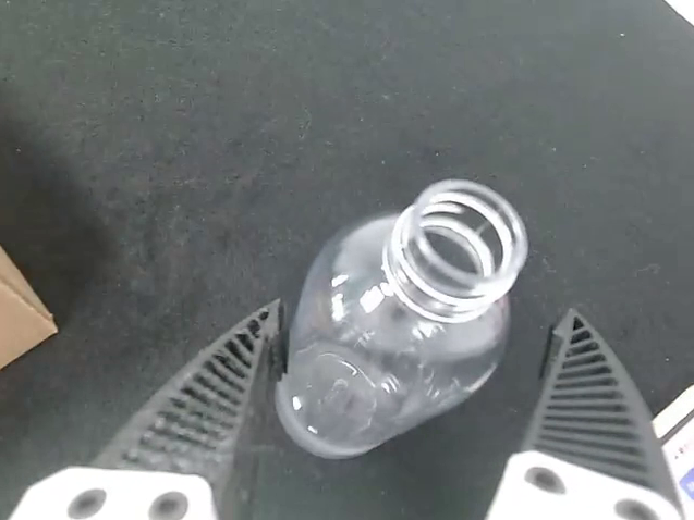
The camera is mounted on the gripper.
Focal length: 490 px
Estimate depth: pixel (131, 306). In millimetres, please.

180

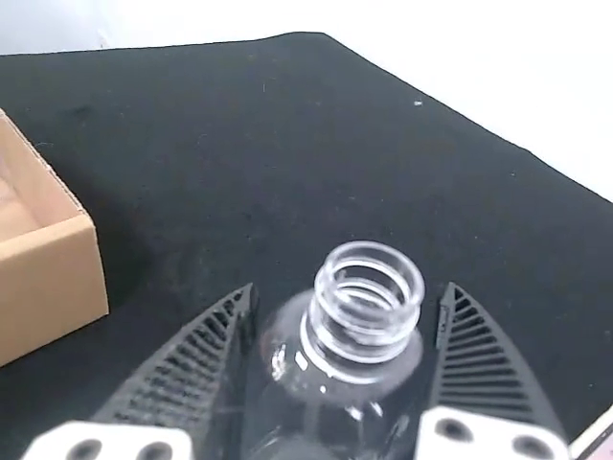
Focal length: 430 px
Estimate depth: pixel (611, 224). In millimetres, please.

320

